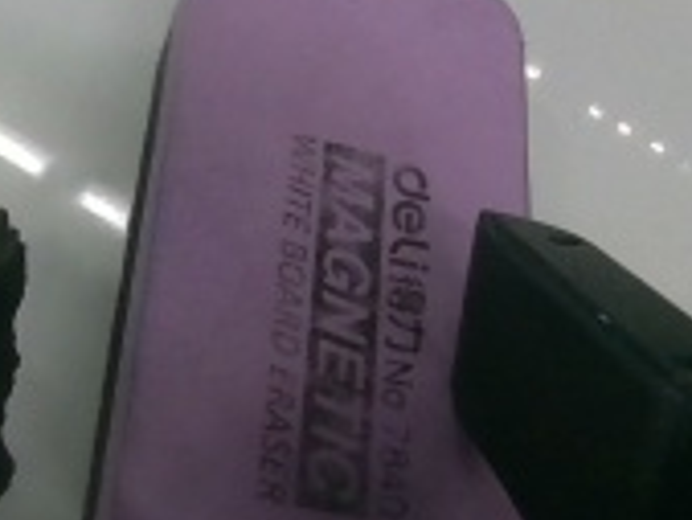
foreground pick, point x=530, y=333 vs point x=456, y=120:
Point x=530, y=333.
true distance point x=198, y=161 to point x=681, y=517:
0.053 m.
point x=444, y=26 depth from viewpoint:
0.122 m.
